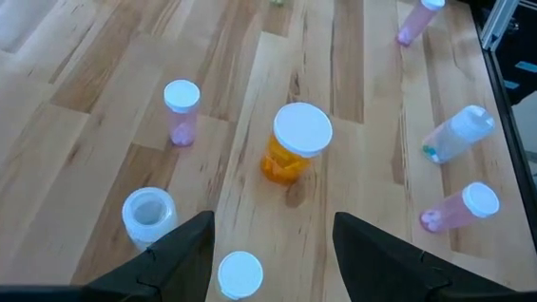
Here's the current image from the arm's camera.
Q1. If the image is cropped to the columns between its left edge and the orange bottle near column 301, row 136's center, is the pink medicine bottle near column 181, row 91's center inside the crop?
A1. Yes

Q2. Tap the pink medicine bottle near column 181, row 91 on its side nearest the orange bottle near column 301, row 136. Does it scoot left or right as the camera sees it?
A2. Left

